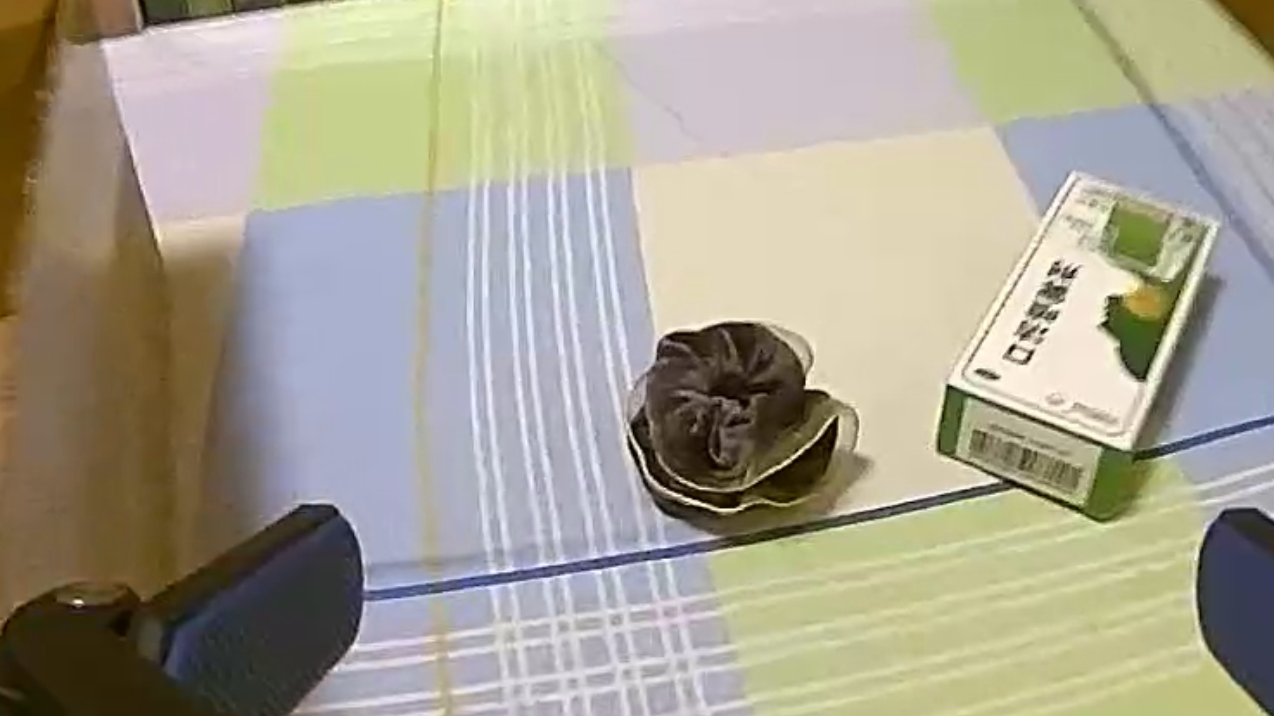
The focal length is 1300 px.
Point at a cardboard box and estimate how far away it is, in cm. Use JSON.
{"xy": [1051, 400], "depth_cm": 35.4}
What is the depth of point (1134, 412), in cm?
35.1
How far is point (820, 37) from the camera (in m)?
0.562
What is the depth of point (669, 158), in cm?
48.9
